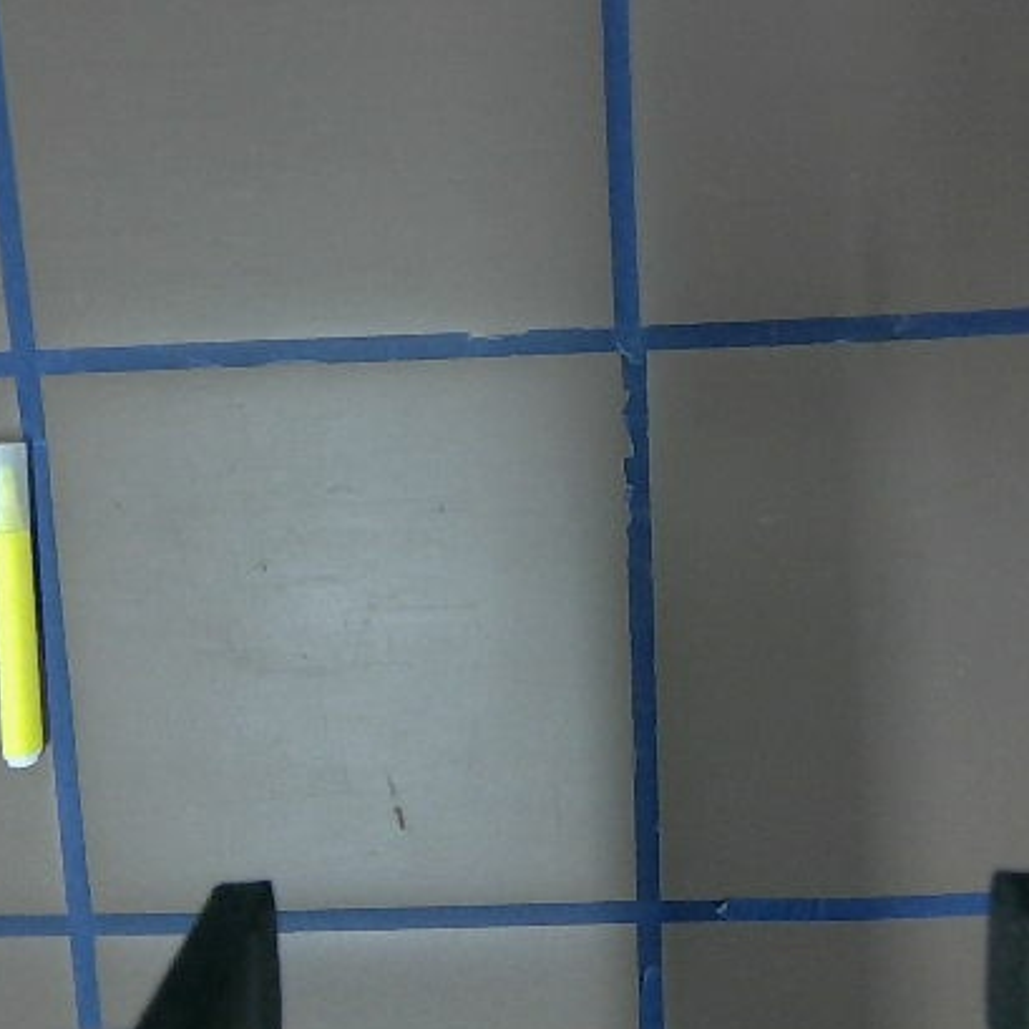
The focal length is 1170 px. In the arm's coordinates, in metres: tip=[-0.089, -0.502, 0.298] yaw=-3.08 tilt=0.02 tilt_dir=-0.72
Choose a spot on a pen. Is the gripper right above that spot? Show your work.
Pen: pixel (6, 459)
Where the gripper would land: (581, 546)
Error right in the image ≈ -0.226 m
Error up in the image ≈ 0.042 m
Image right, in the arm's axes = (cos(yaw), sin(yaw)) = (cos(-3.08), sin(-3.08)) = (-0.998, -0.062)
Image up, in the arm's axes = (-sin(yaw), cos(yaw)) = (0.062, -0.998)
Move = error right · image right + error up · image up = -0.226 · (-0.998, -0.062) + 0.042 · (0.062, -0.998) = (0.228, -0.028) m
Goal = tip + move = (-0.089, -0.502) + (0.228, -0.028) = (0.139, -0.530) m
Length of the move = √(0.228² + (-0.028)²) = 0.230 m
Lined up (within 0.02 m)? 0.230 ≥ 0.02, so no
